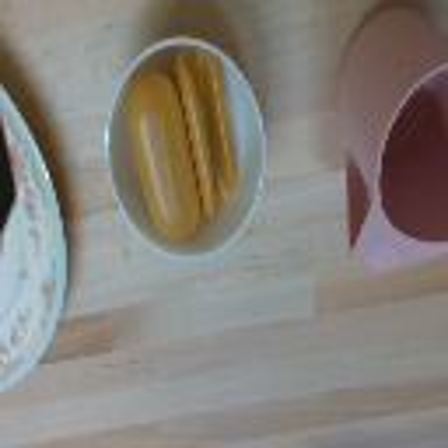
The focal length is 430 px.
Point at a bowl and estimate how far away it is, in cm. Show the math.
Pixel: (215, 236)
Edge pixels: (106, 148), (264, 148)
Size in pixels = 264 - 106 = 158 px
Actual size ~ 11.6 cm
Depth = focal length * actual size / size in pixels = 430 * 11.6 / 158 = 31.6 cm
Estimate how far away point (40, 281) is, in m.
0.383
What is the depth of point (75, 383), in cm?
44.2
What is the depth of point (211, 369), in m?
0.436
